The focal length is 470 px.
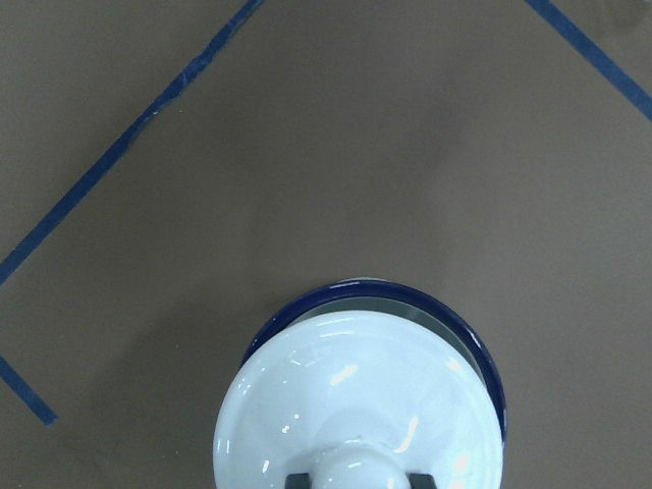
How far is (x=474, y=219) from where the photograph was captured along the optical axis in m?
0.280

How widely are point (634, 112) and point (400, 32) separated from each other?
0.469 feet

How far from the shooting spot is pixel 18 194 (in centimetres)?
29.9

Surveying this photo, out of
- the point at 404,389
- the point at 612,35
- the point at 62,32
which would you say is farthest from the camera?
the point at 62,32

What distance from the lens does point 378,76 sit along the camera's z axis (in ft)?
0.928

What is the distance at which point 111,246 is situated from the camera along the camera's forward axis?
0.295 meters

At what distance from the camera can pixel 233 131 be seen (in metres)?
0.289

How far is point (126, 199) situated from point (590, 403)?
304mm

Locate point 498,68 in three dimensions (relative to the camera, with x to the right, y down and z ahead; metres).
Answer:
(0.101, -0.105, 0.278)

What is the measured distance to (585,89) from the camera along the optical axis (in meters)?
0.274

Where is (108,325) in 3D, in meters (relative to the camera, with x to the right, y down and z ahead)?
(-0.136, 0.049, 0.296)

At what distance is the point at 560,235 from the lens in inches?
10.89

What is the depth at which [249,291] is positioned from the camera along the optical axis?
290 mm

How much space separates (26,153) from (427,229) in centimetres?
25.4

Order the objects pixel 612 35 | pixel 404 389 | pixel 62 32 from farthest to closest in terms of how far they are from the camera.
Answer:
1. pixel 62 32
2. pixel 612 35
3. pixel 404 389

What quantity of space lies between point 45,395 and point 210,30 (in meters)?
0.251

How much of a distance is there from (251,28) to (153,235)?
0.460 ft

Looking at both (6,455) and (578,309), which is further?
(6,455)

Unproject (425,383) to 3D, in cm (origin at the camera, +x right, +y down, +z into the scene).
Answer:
(3.3, 4.6, 16.1)

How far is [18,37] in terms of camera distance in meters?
0.298

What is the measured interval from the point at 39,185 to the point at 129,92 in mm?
83

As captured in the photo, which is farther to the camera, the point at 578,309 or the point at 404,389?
the point at 578,309
